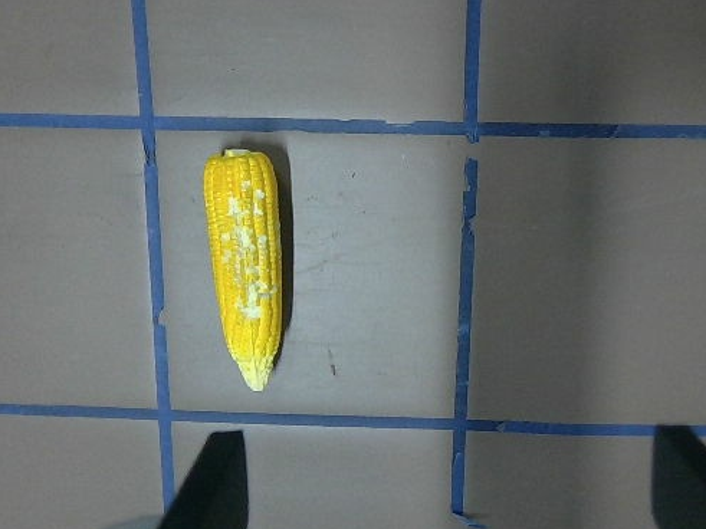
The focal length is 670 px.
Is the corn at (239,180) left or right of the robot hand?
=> Going by the photo, left.
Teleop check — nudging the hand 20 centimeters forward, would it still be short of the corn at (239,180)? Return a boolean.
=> true
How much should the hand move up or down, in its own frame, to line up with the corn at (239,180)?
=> Shift 4.1 centimeters up.
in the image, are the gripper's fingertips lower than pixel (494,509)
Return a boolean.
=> False.
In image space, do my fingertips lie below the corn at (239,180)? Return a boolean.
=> True.
